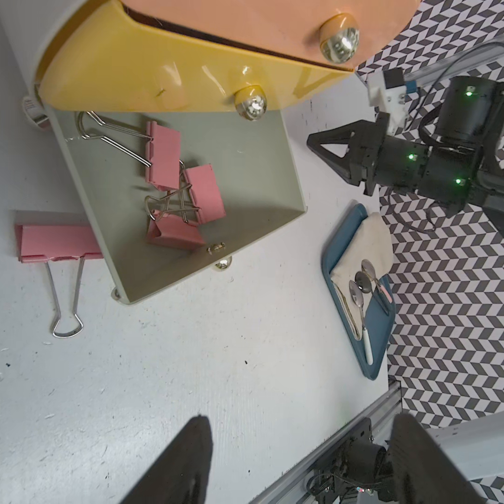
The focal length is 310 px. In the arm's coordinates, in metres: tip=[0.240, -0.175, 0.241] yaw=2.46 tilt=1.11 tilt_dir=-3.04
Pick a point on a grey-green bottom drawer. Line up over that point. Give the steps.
Grey-green bottom drawer: at (248, 163)
Spot straight below the gripper: (285, 421)
Offset right in the picture ≈ 0.149 m, after correcting for the viewing angle (in raw pixels, the point is left of the landing spot)
Offset up in the picture ≈ 0.184 m
Picture right, in the arm's axes = (cos(yaw), sin(yaw)) = (cos(2.46), sin(2.46)) = (-0.777, 0.630)
Picture up, in the arm's axes = (-sin(yaw), cos(yaw)) = (-0.630, -0.777)
Move = offset right × picture right + offset up × picture up = 0.149 × (-0.777, 0.630) + 0.184 × (-0.630, -0.777) = (-0.232, -0.049) m
Target = tip + move = (0.240, -0.175) + (-0.232, -0.049) = (0.008, -0.224) m
Length of the move = √((-0.232)² + (-0.049)²) = 0.237 m
Lined up before the move (within 0.02 m)? 0.237 ≥ 0.02, so no
